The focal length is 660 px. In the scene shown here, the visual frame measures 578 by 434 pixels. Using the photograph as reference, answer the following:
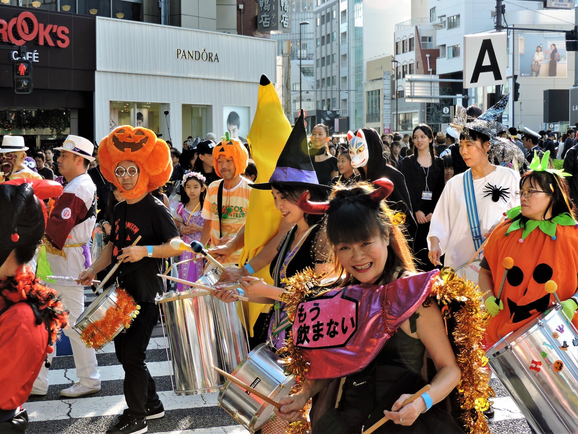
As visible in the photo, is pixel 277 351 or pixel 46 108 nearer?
pixel 277 351

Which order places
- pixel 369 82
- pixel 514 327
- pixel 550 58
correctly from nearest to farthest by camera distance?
pixel 514 327 < pixel 550 58 < pixel 369 82

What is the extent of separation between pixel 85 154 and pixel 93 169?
556 centimetres

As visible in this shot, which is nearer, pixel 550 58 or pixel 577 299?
pixel 577 299

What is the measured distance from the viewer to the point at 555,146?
1831cm

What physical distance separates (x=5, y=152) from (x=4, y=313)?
5004mm

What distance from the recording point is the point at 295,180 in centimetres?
359

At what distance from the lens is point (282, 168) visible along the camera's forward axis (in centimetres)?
366

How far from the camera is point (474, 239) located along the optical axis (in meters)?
5.14

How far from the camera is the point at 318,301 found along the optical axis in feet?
7.66

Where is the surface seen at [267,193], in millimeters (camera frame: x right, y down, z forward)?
(-135, -149, 4207)

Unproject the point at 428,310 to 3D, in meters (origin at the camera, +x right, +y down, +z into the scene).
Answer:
(0.47, 0.31, 2.21)

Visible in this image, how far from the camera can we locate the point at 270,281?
13.5 ft

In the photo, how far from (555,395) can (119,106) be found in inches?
774

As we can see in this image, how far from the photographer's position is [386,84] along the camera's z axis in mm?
74312

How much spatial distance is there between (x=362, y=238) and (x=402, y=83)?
69.4 metres

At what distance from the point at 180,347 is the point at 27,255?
157 centimetres

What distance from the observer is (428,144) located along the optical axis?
333 inches

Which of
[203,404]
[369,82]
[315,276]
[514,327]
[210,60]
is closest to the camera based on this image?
[315,276]

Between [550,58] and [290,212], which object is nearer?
[290,212]

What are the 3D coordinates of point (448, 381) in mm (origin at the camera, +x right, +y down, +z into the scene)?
(519, 533, 2145)

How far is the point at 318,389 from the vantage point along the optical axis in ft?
7.96

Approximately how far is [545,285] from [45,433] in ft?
11.0
